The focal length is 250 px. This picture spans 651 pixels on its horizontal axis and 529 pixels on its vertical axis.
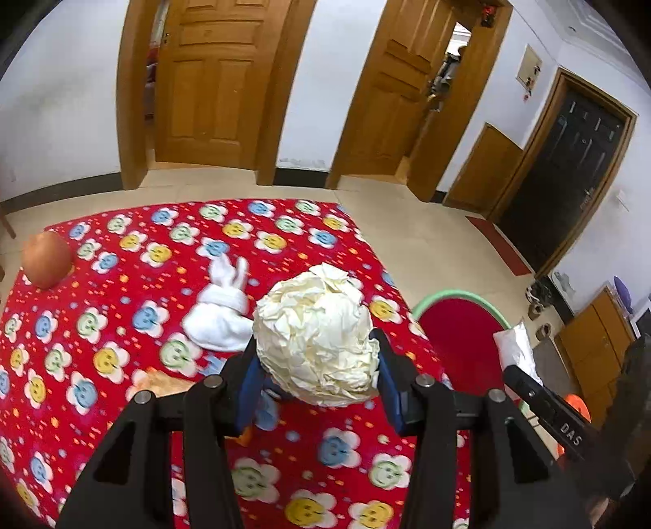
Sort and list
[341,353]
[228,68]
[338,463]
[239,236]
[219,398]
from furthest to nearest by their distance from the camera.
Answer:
[228,68], [239,236], [338,463], [341,353], [219,398]

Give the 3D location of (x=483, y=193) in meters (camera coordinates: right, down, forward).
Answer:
(1.614, -0.770, 2.058)

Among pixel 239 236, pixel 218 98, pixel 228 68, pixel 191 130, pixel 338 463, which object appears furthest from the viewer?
pixel 191 130

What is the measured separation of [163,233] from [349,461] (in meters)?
0.324

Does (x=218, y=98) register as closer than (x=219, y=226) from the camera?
No

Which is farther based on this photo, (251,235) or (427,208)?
(427,208)

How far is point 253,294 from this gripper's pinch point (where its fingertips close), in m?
0.141

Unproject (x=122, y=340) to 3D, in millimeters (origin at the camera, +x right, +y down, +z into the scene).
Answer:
(-186, 66, 171)

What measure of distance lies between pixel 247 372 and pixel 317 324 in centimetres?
3.1

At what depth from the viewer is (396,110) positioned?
5.279 ft

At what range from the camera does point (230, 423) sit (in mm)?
59

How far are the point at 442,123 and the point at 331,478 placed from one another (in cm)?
220.4

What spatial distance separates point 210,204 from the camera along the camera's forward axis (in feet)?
1.091

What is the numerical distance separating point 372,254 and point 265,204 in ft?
0.577

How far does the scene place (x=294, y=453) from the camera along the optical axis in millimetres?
154

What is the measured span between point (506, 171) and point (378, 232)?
1738 mm

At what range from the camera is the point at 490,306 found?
354mm

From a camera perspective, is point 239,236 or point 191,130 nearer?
point 239,236

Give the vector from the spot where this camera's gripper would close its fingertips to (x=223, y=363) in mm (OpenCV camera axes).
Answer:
(-85, 46, 61)

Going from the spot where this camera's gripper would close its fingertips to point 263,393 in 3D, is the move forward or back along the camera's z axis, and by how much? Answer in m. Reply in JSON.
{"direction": "forward", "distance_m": 0.042}

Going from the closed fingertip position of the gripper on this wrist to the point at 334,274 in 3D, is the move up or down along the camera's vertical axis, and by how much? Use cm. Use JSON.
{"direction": "up", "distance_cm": 3.3}

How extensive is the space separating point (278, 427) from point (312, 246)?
223mm

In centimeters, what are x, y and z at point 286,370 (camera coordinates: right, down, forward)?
(-1.3, 3.6, 8.4)

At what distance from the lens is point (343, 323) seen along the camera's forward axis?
0.090m

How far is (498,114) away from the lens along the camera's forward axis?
1390mm

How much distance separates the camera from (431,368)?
0.238 metres

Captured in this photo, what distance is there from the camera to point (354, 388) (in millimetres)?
87
